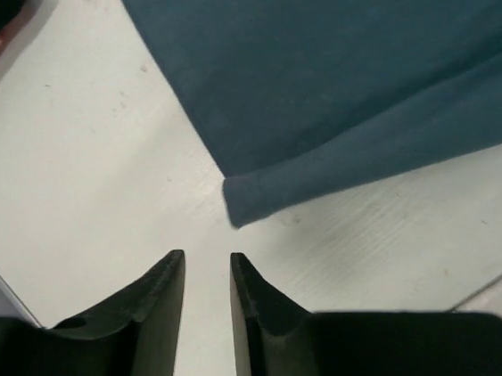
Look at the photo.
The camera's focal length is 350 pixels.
Sideways, where's the cloth located at x=311, y=98 compared to the fingertips? In centimetres, please. Roughly is fine. Tell me briefly.
It comes to 8 centimeters to the right.
If we only count the gripper's forward direction, how far is the cloth located at x=311, y=98 from the fingertips? In centimetres, please. Roughly is fine. Tell me briefly.
The cloth located at x=311, y=98 is 17 centimeters ahead.
